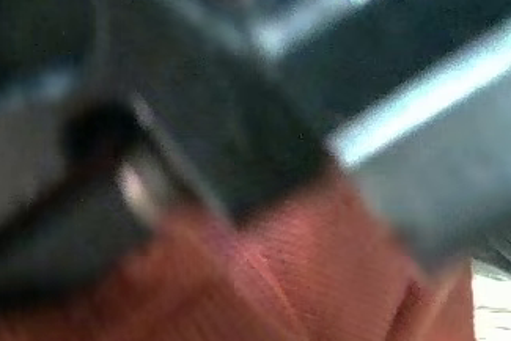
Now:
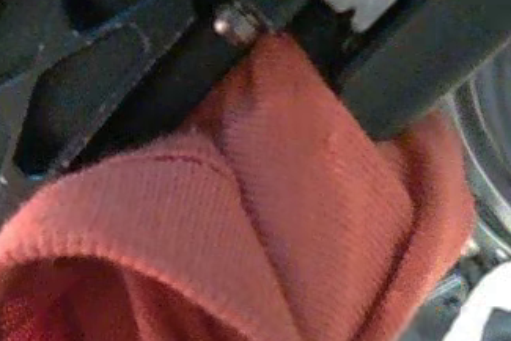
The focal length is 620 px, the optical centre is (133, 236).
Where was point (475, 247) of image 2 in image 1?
hidden
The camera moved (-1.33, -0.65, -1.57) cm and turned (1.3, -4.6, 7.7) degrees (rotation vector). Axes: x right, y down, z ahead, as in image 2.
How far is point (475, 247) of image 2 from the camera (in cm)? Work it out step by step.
In image 1: hidden, so can't triangulate
Depth: about 37.1 cm
